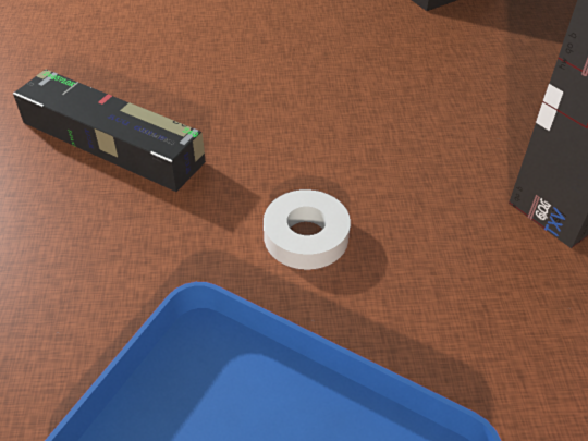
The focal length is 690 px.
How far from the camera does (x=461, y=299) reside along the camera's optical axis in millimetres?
536

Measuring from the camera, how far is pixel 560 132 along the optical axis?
523 millimetres

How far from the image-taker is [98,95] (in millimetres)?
642

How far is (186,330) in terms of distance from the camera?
0.511 meters

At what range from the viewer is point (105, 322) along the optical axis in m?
0.518

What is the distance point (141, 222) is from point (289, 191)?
132mm

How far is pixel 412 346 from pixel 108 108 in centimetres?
34.3

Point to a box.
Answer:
(112, 129)

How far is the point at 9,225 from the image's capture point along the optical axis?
1.910 ft

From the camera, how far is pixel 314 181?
2.038ft

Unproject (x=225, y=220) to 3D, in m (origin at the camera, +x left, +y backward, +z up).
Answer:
(0.058, -0.589, 0.000)

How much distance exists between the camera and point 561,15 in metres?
0.802

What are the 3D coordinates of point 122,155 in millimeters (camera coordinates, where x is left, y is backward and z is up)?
(154, -616, 59)
